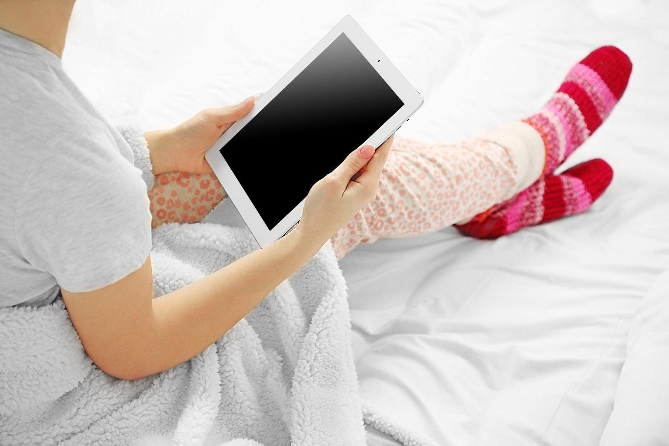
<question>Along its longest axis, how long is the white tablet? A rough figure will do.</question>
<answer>about 225mm</answer>
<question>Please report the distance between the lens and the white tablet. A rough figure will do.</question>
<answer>about 848mm</answer>
